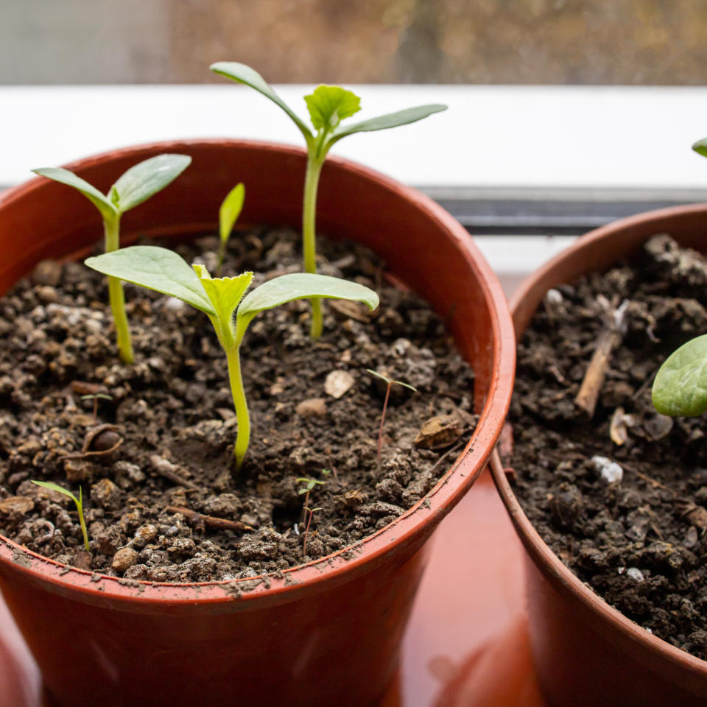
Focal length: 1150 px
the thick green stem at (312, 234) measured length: 0.05 m
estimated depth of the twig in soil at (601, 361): 0.31 m
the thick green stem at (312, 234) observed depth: 0.29 m
